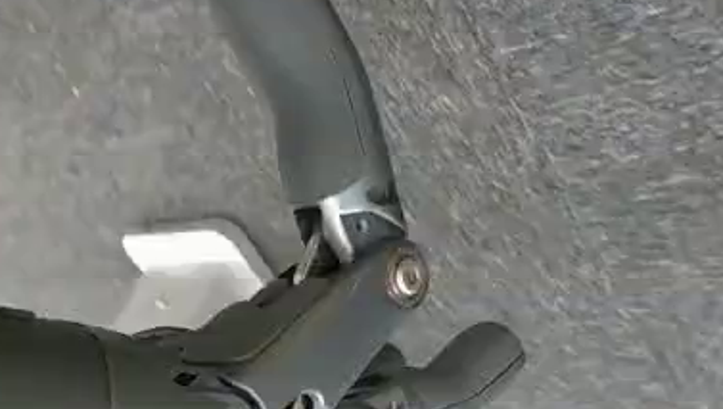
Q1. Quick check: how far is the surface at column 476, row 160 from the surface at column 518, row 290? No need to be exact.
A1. approximately 8 inches

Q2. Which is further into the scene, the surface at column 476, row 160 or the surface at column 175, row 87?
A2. the surface at column 175, row 87

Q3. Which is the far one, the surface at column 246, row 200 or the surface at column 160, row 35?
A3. the surface at column 246, row 200

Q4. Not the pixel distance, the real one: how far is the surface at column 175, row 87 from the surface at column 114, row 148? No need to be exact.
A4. approximately 8 inches

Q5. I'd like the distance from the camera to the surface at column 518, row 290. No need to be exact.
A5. approximately 39 inches

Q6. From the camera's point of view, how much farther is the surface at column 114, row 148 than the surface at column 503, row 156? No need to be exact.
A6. approximately 15 inches

